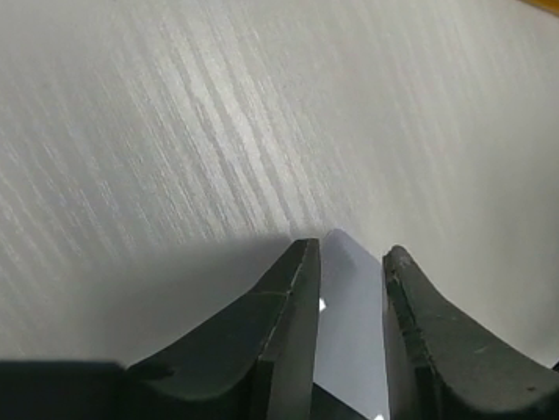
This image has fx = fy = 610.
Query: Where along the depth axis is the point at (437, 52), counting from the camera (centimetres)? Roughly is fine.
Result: Roughly 17 centimetres.
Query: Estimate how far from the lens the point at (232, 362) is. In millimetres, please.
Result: Roughly 81 millimetres.
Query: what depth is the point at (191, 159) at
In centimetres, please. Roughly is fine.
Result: Roughly 14 centimetres.
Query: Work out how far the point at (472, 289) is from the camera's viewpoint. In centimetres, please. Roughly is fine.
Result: Roughly 18 centimetres.
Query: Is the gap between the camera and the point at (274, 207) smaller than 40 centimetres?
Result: Yes.
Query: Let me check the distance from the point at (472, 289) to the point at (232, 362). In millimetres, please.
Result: Roughly 117 millimetres.
